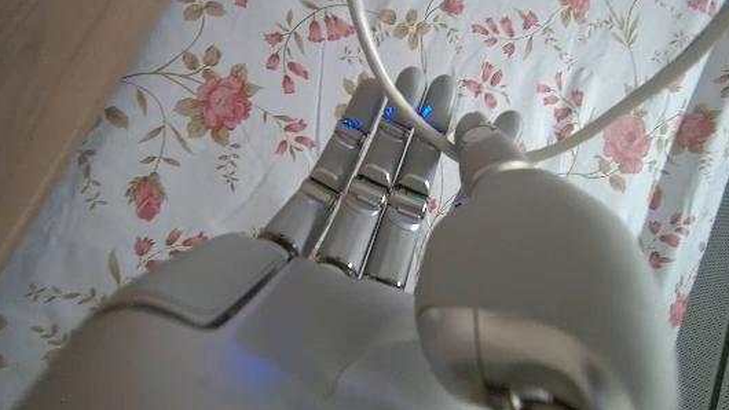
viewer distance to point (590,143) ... 42 cm
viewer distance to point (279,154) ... 38 cm
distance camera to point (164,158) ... 36 cm
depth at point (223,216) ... 37 cm
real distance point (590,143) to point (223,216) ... 51 cm
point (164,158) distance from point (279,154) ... 12 cm
